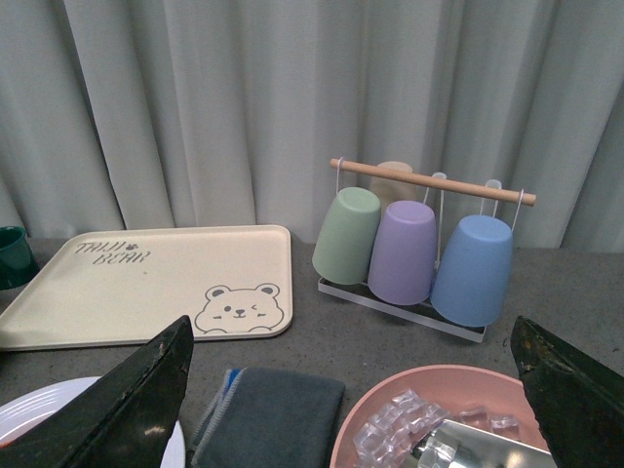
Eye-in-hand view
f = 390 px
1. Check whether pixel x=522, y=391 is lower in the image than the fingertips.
Yes.
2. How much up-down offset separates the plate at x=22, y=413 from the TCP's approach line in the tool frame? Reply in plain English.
The gripper's vertical error to the plate at x=22, y=413, expressed in its own frame, is 25.8 cm down.
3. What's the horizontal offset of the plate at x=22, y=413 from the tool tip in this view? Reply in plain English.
To be in line with the plate at x=22, y=413, the fingertips should slide 28.4 cm left.
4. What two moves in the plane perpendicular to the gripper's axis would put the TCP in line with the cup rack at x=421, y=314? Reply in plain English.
The alignment correction needed for the cup rack at x=421, y=314 in the gripper frame is 13.0 cm right and 26.2 cm down.
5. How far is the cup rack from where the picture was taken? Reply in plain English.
Measured from the camera, the cup rack is 49.6 cm away.
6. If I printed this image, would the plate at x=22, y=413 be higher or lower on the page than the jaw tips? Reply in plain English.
The plate at x=22, y=413 is lower in the image.
